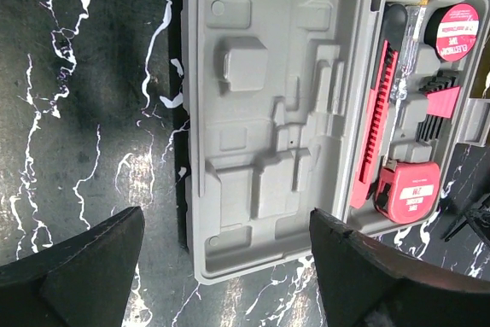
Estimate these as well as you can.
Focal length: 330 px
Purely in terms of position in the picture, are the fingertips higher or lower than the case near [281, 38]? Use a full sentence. The fingertips are lower in the picture.
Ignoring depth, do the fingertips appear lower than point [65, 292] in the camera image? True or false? False.
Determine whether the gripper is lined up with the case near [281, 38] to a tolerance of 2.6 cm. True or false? False
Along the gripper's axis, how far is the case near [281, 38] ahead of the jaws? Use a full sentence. The forward offset of the case near [281, 38] from the gripper's fingertips along the gripper's pointing direction is 12.2 cm.
